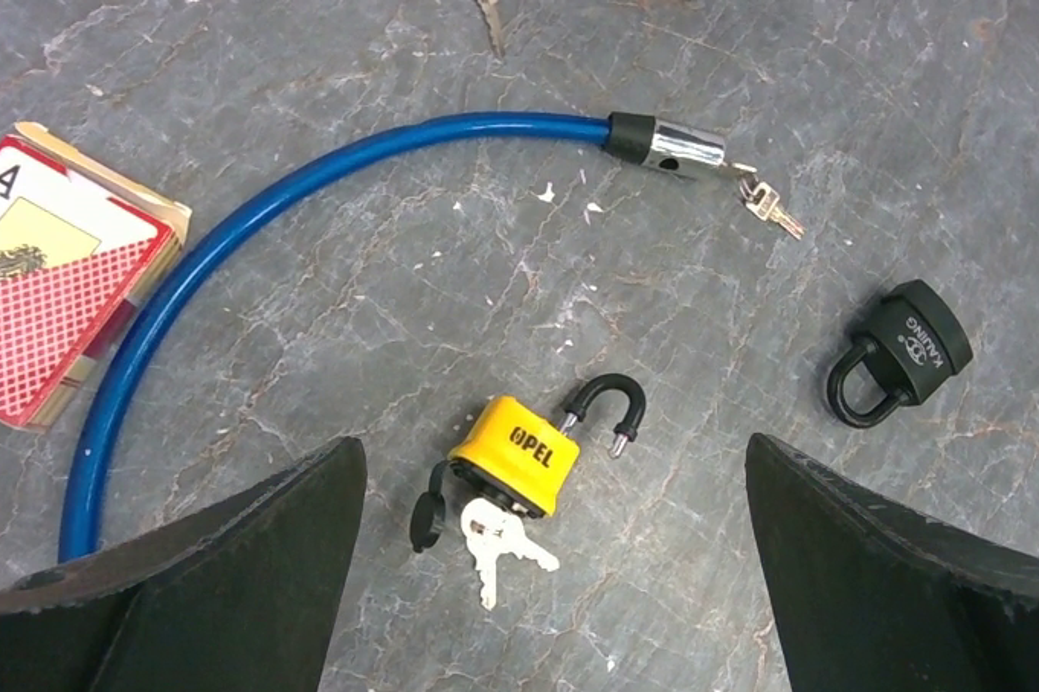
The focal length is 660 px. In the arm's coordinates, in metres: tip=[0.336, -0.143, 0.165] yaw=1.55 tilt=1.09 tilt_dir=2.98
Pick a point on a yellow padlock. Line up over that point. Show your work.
Yellow padlock: at (514, 454)
Going straight down, the gripper lands at: (471, 469)
Gap right in the image ≈ 0.019 m
Gap up in the image ≈ 0.006 m
Image right, in the arm's axes = (cos(yaw), sin(yaw)) = (cos(1.55), sin(1.55)) = (0.021, 1.000)
Image up, in the arm's axes = (-sin(yaw), cos(yaw)) = (-1.000, 0.021)
Move = gap right · image right + gap up · image up = 0.019 · (0.021, 1.000) + 0.006 · (-1.000, 0.021) = (-0.006, 0.019) m
Target = tip + move = (0.336, -0.143) + (-0.006, 0.019) = (0.330, -0.124) m
Distance to move = √((-0.006)² + 0.019²) = 0.01992 m
Lined up to begin with (within 0.02 m)? 0.01992 < 0.02, so yes
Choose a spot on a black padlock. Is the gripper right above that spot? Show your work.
Black padlock: at (896, 351)
Going straight down, the gripper lands at: (471, 469)
Gap right in the image ≈ 0.229 m
Gap up in the image ≈ 0.064 m
Image right, in the arm's axes = (cos(yaw), sin(yaw)) = (cos(1.55), sin(1.55)) = (0.021, 1.000)
Image up, in the arm's axes = (-sin(yaw), cos(yaw)) = (-1.000, 0.021)
Move = gap right · image right + gap up · image up = 0.229 · (0.021, 1.000) + 0.064 · (-1.000, 0.021) = (-0.059, 0.230) m
Target = tip + move = (0.336, -0.143) + (-0.059, 0.230) = (0.277, 0.087) m
Distance to move = √((-0.059)² + 0.230²) = 0.237 m
Lined up (within 0.02 m)? 0.237 ≥ 0.02, so no
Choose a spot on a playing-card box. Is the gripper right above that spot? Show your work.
Playing-card box: at (34, 282)
Going straight down, the gripper lands at: (471, 469)
Gap right in the image ≈ -0.161 m
Gap up in the image ≈ 0.066 m
Image right, in the arm's axes = (cos(yaw), sin(yaw)) = (cos(1.55), sin(1.55)) = (0.021, 1.000)
Image up, in the arm's axes = (-sin(yaw), cos(yaw)) = (-1.000, 0.021)
Move = gap right · image right + gap up · image up = -0.161 · (0.021, 1.000) + 0.066 · (-1.000, 0.021) = (-0.069, -0.160) m
Target = tip + move = (0.336, -0.143) + (-0.069, -0.160) = (0.267, -0.303) m
Distance to move = √((-0.069)² + (-0.160)²) = 0.174 m
Lined up (within 0.02 m)? 0.174 ≥ 0.02, so no
